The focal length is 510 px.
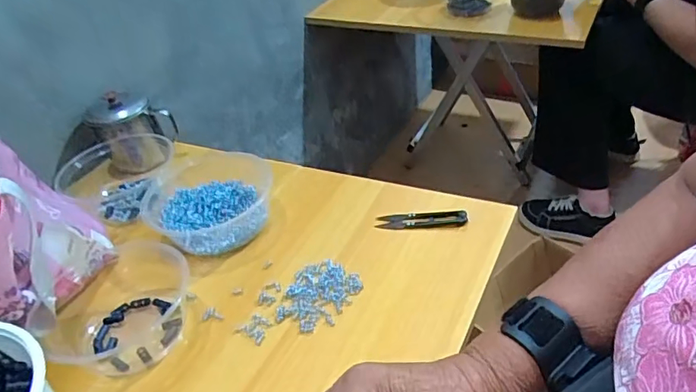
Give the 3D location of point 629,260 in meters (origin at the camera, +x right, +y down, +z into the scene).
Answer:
(0.179, 0.041, 0.302)

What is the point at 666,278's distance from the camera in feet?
0.748

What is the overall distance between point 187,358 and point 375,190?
0.911 feet

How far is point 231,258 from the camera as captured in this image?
23.13 inches

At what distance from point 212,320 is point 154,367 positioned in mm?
64

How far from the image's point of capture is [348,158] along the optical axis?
1.425m

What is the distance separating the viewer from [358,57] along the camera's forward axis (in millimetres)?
1385

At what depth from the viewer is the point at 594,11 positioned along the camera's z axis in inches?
38.60

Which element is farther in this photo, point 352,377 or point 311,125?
point 311,125

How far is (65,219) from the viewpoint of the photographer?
1.881ft

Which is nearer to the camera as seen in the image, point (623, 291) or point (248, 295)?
point (623, 291)

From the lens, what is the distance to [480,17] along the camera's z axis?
3.359 feet

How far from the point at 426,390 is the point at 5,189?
1.279 ft

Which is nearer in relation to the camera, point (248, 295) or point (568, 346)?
point (568, 346)

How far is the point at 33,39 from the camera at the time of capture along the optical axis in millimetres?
714

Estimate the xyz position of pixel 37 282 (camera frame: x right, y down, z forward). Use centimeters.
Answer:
(-27.9, 8.0, 50.6)

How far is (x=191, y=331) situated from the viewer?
0.513 metres

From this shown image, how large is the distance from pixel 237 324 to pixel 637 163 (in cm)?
125.7

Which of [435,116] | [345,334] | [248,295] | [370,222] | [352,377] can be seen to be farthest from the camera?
[435,116]

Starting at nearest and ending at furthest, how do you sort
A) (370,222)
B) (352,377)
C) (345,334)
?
1. (352,377)
2. (345,334)
3. (370,222)

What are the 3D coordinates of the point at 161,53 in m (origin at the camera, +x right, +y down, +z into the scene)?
(-0.265, -0.205, 0.797)

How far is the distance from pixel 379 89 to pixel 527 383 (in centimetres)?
129.5

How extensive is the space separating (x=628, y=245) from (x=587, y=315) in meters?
0.055
